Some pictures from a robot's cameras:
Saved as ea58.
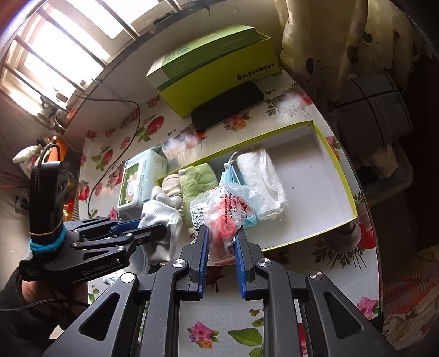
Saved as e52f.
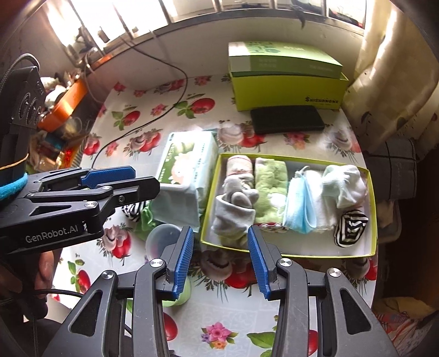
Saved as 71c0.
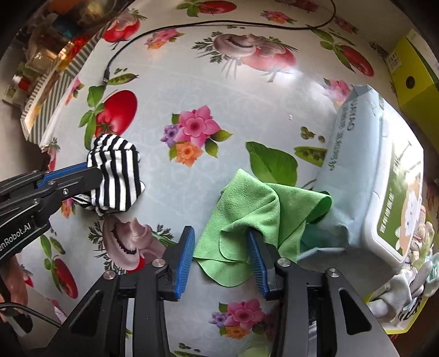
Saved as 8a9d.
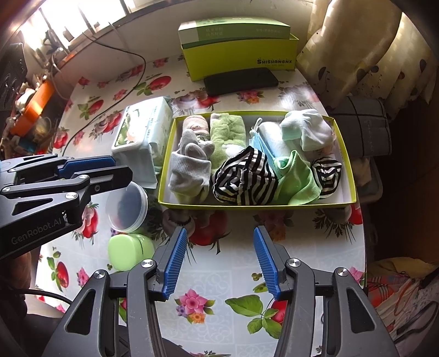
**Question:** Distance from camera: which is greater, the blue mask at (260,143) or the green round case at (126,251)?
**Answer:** the blue mask

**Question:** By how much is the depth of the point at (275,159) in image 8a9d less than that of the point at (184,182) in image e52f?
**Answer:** 38 millimeters

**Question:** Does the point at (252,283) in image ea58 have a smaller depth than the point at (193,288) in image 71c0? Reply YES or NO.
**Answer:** YES

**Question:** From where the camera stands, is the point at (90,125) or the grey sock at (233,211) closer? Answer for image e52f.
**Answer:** the grey sock at (233,211)

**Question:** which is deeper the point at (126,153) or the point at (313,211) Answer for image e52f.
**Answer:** the point at (126,153)

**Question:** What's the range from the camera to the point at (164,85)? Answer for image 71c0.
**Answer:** approx. 150 millimeters

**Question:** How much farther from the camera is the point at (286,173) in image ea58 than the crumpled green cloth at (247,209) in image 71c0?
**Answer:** 112 millimeters

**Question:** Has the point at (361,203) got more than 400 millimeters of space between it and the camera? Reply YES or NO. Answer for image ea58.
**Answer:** NO

